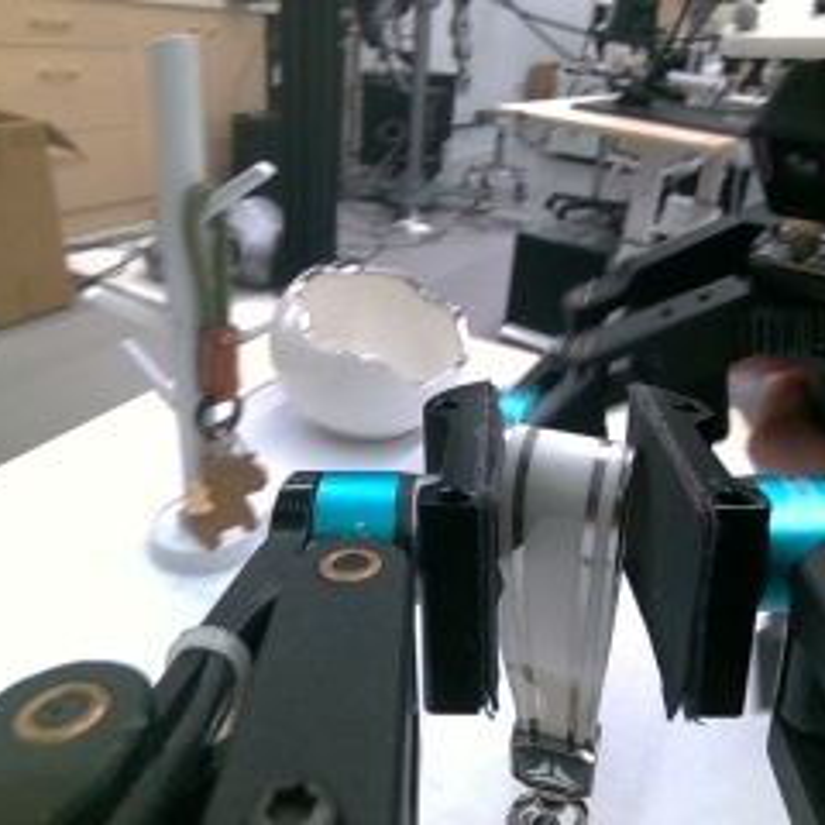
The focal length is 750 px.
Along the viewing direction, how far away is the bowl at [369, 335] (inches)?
21.5in.
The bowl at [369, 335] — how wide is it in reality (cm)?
13.1cm.
